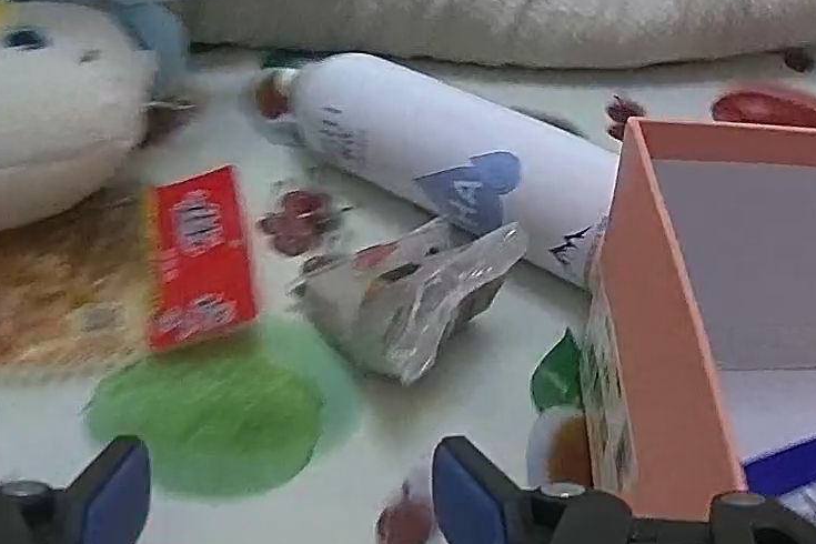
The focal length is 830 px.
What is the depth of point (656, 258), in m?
0.21
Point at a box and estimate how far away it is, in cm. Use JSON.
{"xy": [792, 284], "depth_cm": 27.0}
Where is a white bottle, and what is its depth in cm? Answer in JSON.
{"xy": [459, 153], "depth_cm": 35.1}
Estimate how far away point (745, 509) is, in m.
0.08
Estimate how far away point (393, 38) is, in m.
0.48
